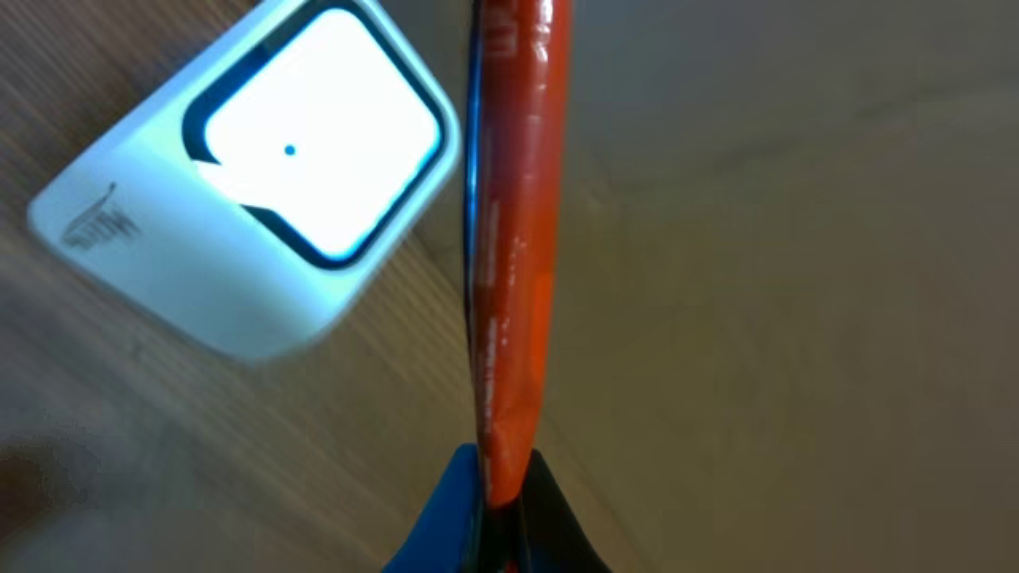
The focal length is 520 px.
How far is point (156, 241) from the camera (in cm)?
15.0
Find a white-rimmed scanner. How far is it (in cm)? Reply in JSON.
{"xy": [234, 207], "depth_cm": 15.2}
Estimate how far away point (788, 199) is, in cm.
22.3
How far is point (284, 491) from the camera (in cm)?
20.7
